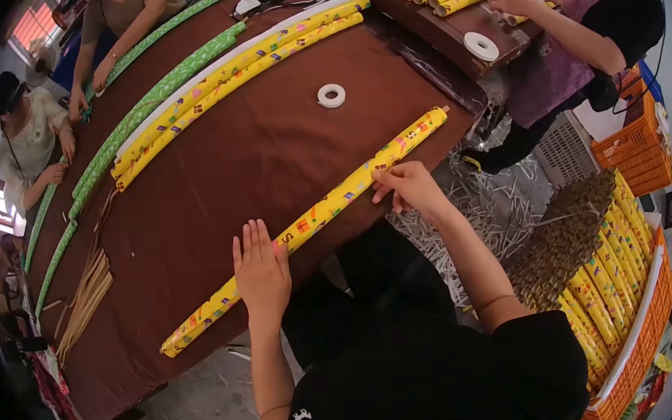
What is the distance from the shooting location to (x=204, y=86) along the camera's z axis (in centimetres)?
41.3

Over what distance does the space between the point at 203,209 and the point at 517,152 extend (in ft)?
3.820

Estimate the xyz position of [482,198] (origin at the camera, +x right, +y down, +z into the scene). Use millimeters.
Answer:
(758, -55, 1149)

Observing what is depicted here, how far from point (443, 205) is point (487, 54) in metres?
0.347

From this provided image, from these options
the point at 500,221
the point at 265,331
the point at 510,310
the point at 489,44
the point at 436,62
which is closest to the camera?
the point at 510,310

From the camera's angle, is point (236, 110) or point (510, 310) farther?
point (236, 110)

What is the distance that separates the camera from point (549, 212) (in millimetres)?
700

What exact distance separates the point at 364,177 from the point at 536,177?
1405mm

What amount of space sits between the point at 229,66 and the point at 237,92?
0.200 feet

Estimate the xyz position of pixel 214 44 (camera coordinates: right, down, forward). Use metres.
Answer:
(-0.313, -0.405, 0.469)

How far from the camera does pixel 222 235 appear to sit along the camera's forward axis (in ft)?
1.269

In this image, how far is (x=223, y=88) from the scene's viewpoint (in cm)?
44.0

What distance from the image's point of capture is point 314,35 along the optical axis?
0.457 metres

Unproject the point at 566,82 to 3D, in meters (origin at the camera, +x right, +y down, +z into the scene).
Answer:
(0.661, -0.367, 0.417)

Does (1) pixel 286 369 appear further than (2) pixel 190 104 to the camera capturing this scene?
No

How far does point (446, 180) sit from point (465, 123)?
2.530 ft

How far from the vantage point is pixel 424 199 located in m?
0.343

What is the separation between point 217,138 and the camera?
44.2 cm

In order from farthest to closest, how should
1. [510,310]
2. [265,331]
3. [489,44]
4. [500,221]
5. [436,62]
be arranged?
[500,221] → [436,62] → [489,44] → [265,331] → [510,310]

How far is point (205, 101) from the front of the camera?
0.435 meters

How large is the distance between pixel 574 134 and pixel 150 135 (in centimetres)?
175.5

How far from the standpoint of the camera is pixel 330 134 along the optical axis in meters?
0.436

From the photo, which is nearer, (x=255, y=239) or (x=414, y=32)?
(x=255, y=239)
